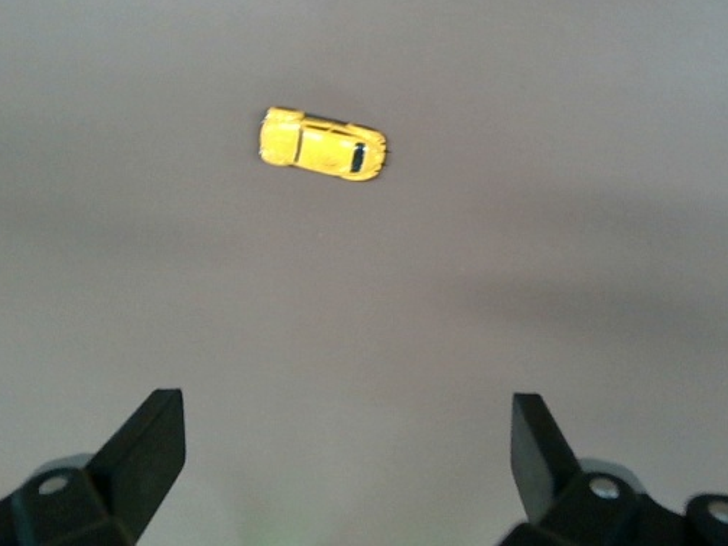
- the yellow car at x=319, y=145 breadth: 4.4 cm
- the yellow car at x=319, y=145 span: 10.5 cm
